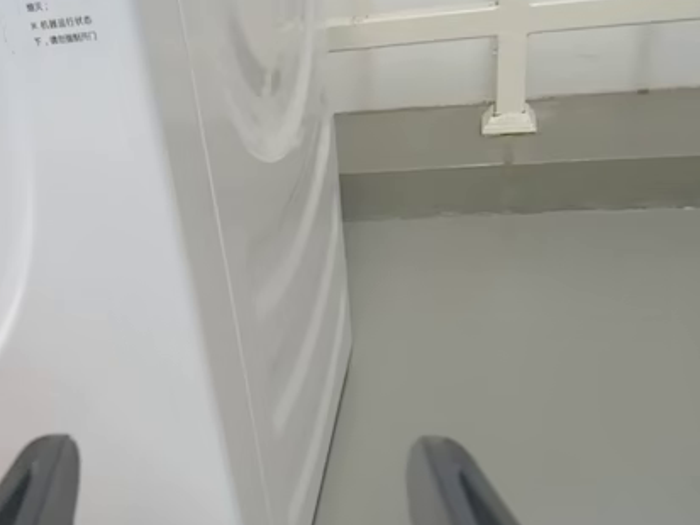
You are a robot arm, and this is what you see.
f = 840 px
Which one's further back, the spot at pixel (339, 288) or the spot at pixel (468, 95)?
The spot at pixel (468, 95).

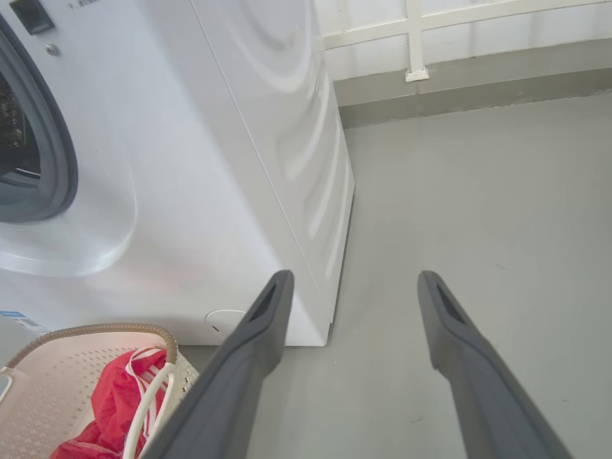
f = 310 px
Which one's further back, the spot at pixel (472, 253) or the spot at pixel (368, 357)?
The spot at pixel (472, 253).

